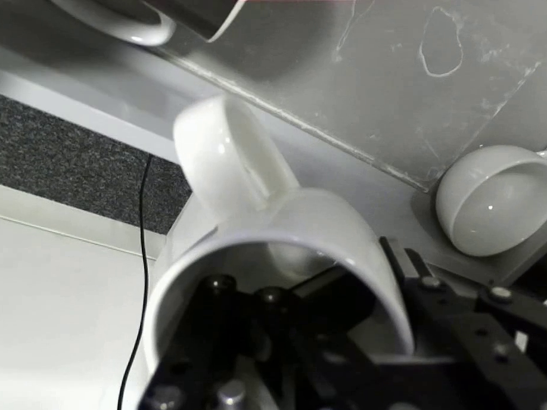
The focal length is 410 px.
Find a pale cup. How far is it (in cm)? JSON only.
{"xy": [500, 202], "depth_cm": 36.6}
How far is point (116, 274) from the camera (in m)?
0.953
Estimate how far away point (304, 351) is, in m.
0.089
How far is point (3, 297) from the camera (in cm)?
76.7
